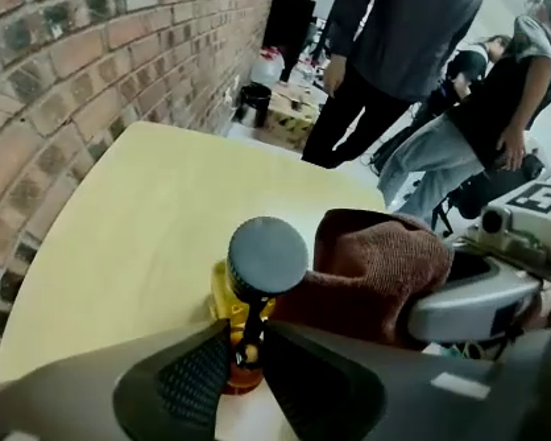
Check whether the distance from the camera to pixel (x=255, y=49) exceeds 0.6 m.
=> yes
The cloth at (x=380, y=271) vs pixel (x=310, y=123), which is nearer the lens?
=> the cloth at (x=380, y=271)
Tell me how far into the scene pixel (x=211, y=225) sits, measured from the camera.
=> 29.7 cm
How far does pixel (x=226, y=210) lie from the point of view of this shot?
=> 31.7 cm
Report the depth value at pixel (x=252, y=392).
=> 20.2 cm
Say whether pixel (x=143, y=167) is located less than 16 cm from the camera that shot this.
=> no
